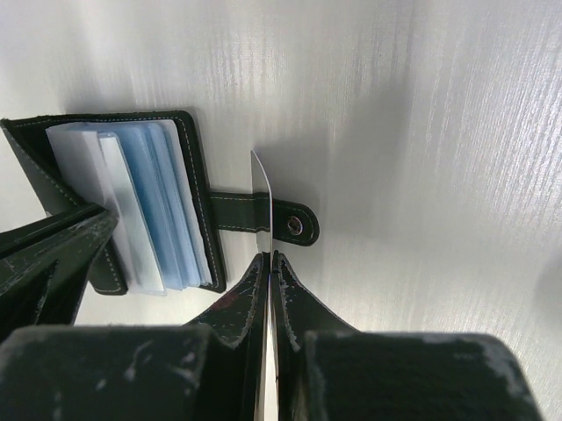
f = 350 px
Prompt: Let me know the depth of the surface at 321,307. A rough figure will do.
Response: 9 centimeters

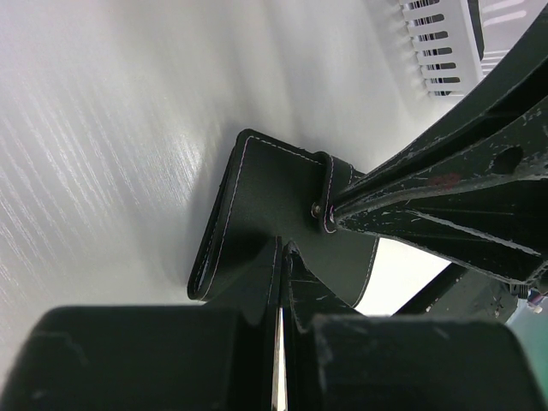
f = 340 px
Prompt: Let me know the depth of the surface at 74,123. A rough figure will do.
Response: 11 centimeters

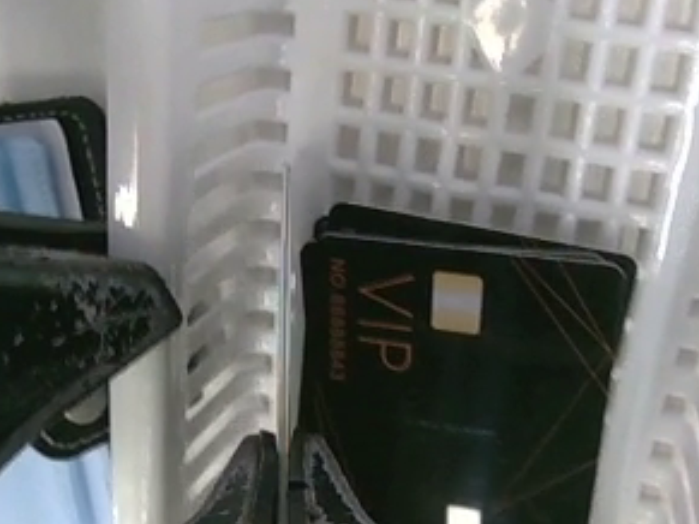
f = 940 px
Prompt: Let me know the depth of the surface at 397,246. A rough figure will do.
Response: 16 centimeters

